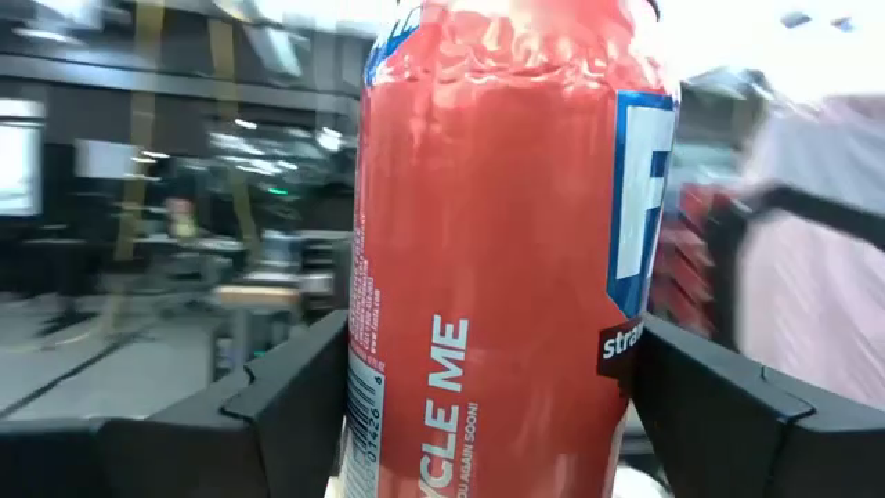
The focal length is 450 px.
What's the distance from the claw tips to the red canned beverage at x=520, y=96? 5.8 cm
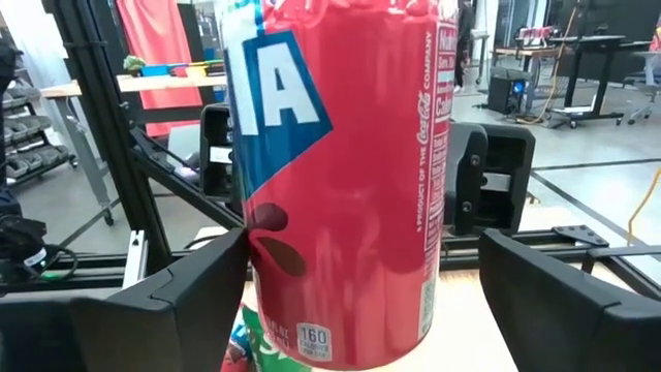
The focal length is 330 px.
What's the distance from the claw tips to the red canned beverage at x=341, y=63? 5.9 cm
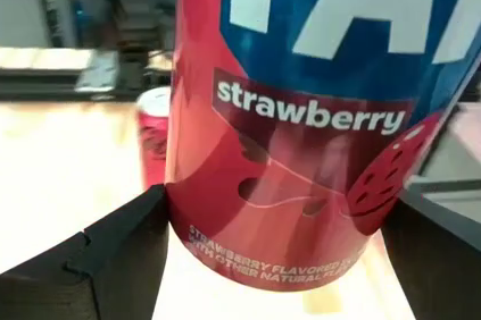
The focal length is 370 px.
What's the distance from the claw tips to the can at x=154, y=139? 27.3 cm
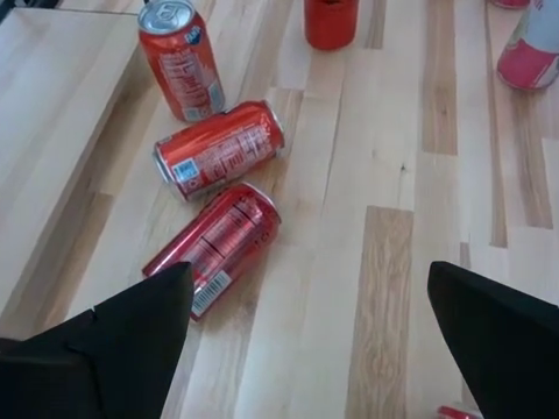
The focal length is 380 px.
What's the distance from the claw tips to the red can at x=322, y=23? 41.9 cm
